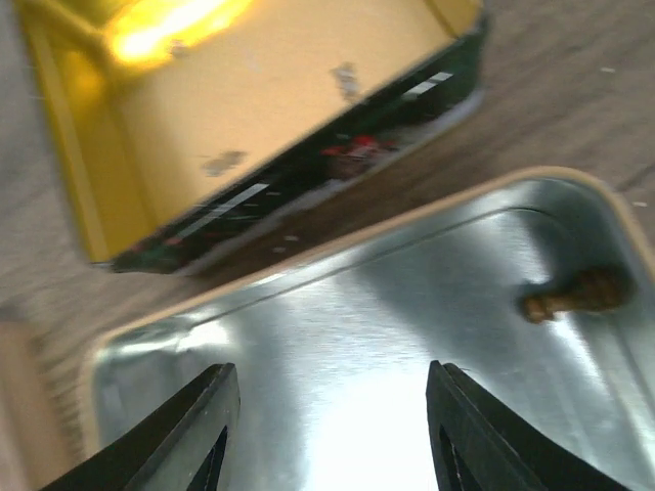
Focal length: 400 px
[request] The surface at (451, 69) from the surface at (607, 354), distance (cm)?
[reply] Looks like 11.3 centimeters.
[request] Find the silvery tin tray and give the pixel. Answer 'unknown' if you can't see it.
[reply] (349, 337)
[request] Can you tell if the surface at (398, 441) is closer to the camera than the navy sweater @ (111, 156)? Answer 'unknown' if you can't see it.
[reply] unknown
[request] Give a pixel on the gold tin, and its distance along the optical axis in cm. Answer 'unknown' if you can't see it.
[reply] (255, 92), 20.3 centimeters
